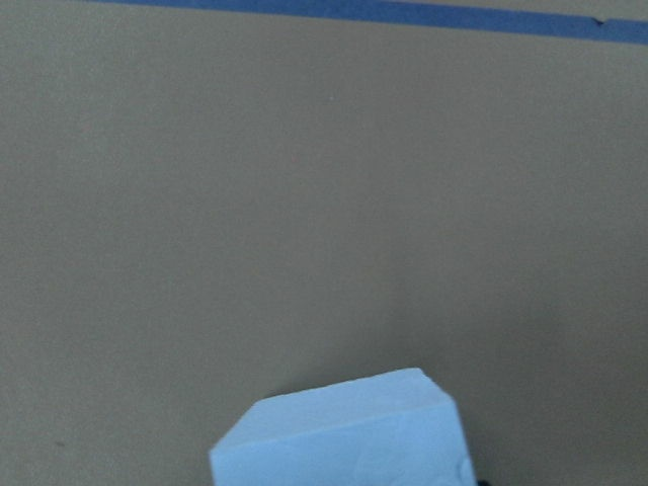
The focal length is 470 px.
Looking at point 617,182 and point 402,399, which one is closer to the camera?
point 402,399

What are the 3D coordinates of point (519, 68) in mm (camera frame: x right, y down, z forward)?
(79, -71, 188)

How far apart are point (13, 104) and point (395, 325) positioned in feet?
0.618

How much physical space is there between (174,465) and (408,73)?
0.180 m

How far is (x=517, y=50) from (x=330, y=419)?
0.160 m

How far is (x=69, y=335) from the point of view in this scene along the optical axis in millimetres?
189

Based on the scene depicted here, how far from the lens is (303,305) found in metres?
0.183

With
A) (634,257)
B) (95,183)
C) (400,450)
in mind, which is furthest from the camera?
(95,183)

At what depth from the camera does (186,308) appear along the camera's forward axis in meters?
0.187

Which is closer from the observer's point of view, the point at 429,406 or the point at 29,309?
the point at 429,406

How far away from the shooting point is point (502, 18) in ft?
0.629

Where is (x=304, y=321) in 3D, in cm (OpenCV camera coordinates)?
(-0.8, 3.0, 18.2)

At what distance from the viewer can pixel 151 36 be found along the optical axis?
203 mm

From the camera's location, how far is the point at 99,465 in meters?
0.181

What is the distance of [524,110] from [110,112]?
17.1 cm

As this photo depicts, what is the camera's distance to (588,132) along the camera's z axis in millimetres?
183

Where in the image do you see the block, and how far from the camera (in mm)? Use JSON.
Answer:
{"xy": [344, 435], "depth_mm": 114}

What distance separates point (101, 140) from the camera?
0.199 metres
